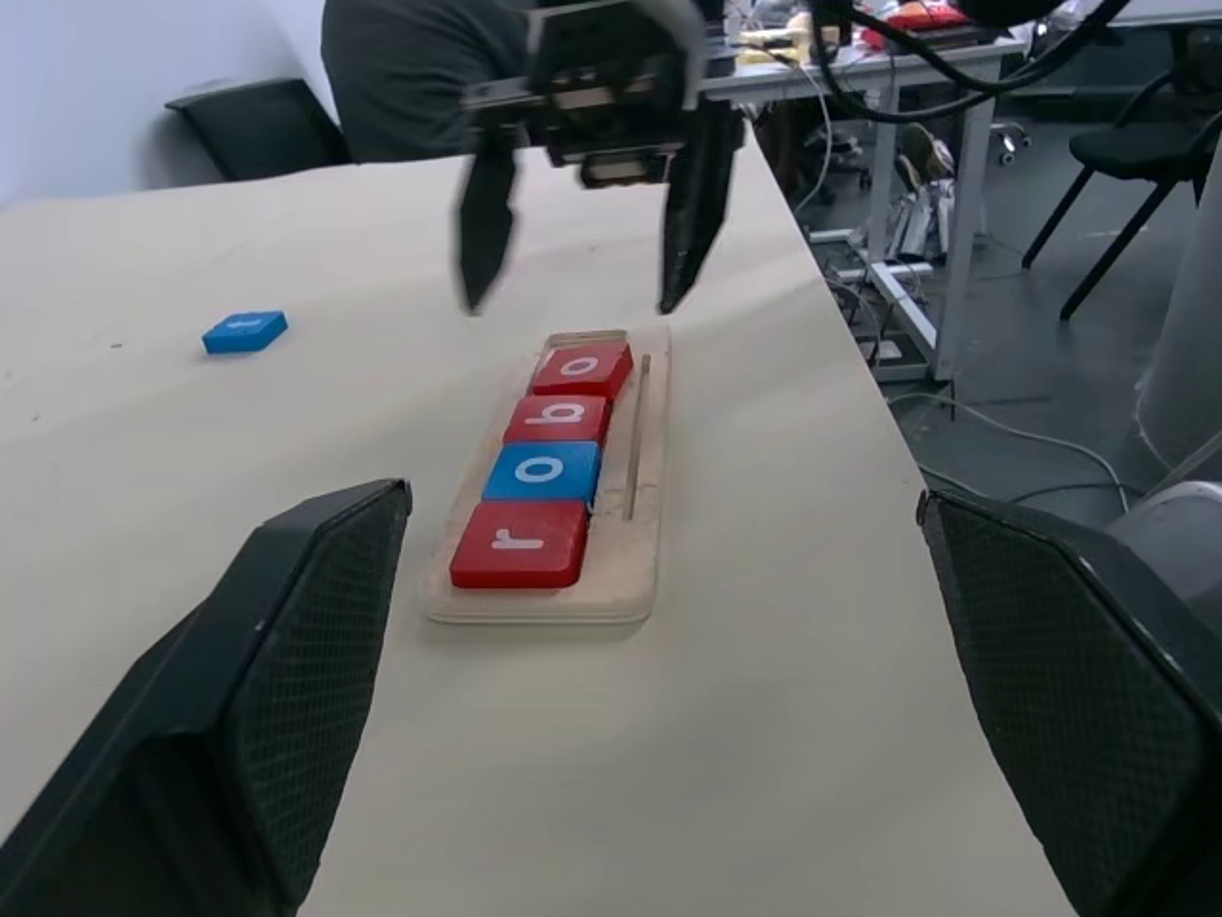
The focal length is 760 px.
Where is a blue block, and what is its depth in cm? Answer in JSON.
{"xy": [243, 333], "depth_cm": 36.6}
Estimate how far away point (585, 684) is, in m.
0.177
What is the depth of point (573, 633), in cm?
19.2
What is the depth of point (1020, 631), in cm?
7.8
